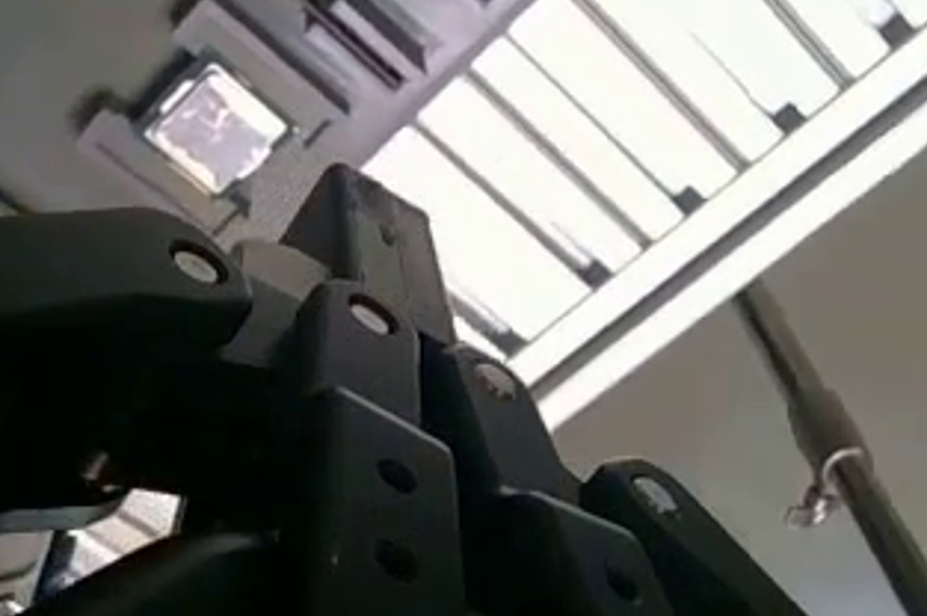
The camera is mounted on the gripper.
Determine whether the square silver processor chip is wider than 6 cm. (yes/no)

no

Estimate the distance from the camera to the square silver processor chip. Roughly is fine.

roughly 35 cm

